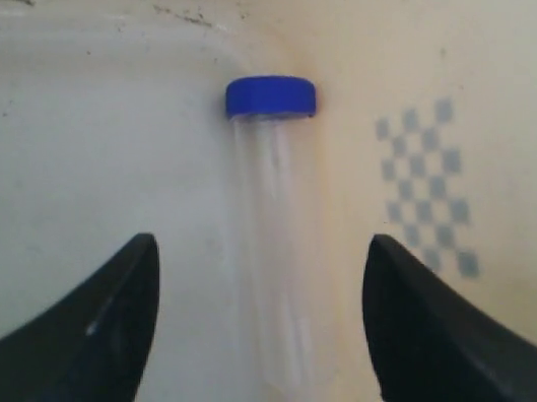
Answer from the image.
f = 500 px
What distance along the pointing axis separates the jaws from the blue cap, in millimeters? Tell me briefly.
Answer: 79 mm in the pointing direction.
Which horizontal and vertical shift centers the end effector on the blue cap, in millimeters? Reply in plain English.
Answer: 8 mm to the right and 21 mm up to line up with the blue cap.
